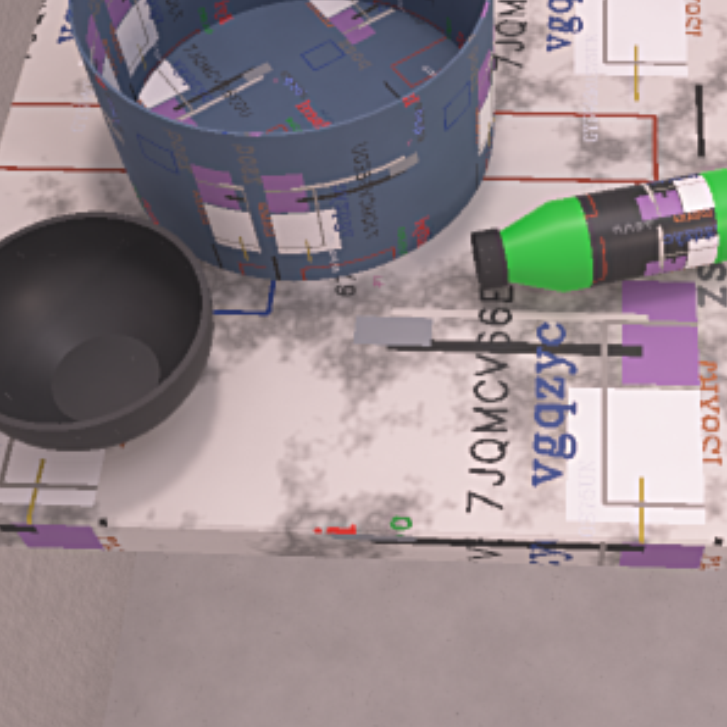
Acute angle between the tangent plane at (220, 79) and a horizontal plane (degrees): 0°
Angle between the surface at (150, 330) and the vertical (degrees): 56°
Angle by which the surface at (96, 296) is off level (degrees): 43°
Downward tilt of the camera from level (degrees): 55°
